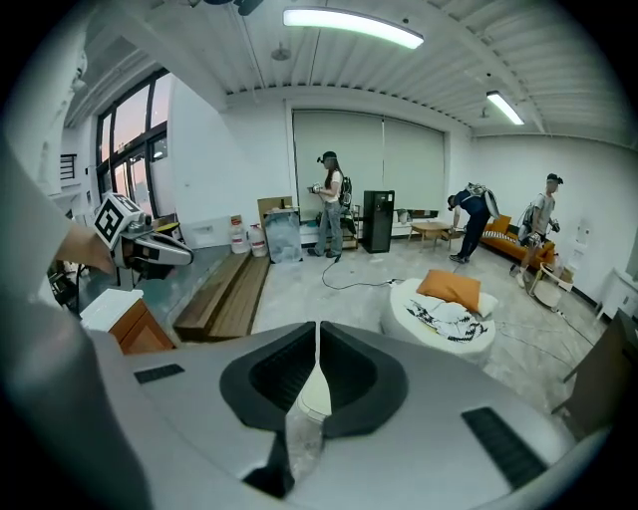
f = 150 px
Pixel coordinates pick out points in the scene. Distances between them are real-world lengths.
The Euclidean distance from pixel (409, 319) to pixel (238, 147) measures 321 cm.
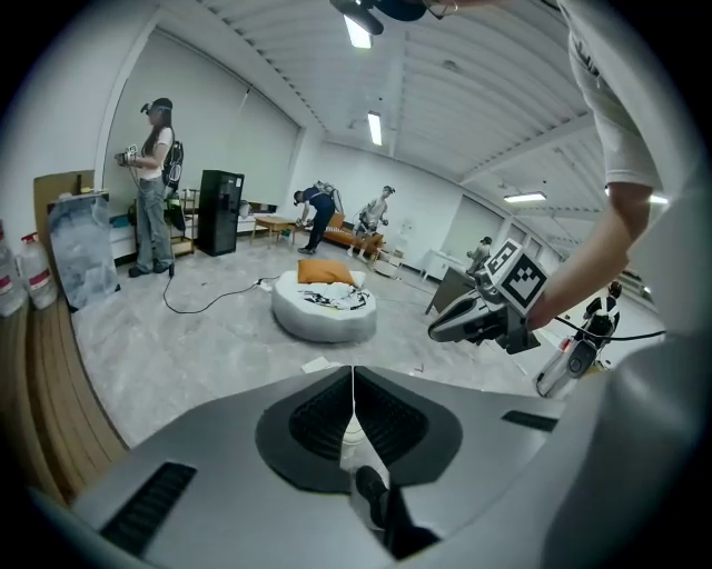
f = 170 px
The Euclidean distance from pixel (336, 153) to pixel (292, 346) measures 479 cm.
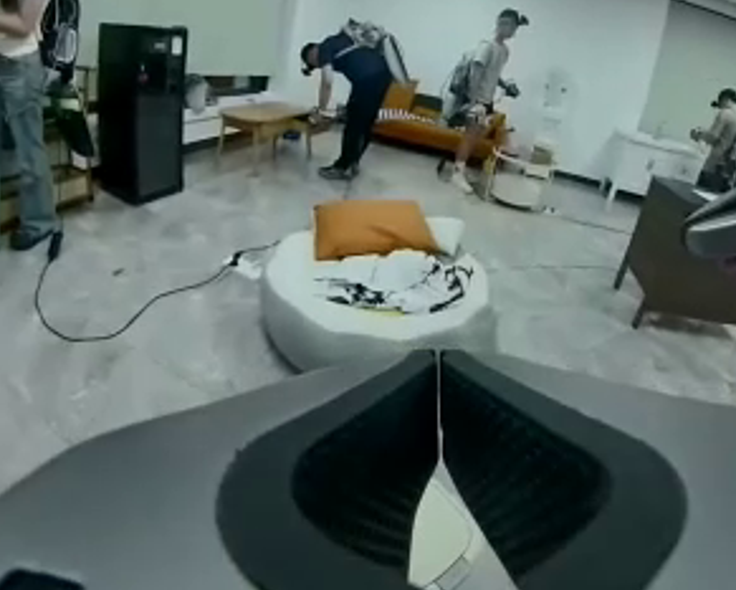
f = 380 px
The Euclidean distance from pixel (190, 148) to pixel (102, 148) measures 103 cm.
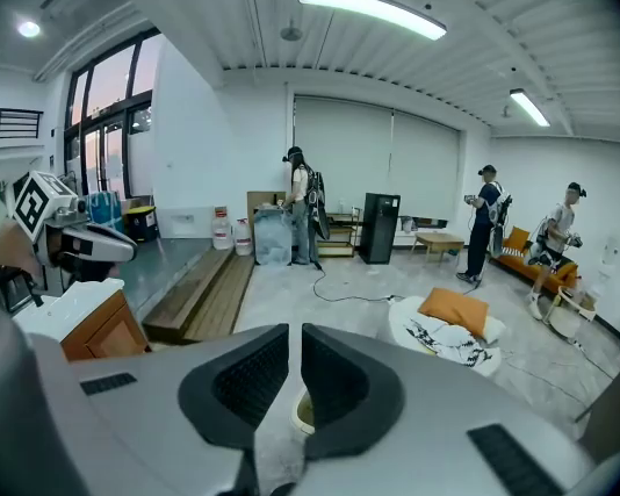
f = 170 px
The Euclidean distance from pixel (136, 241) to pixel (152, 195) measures 93 cm.
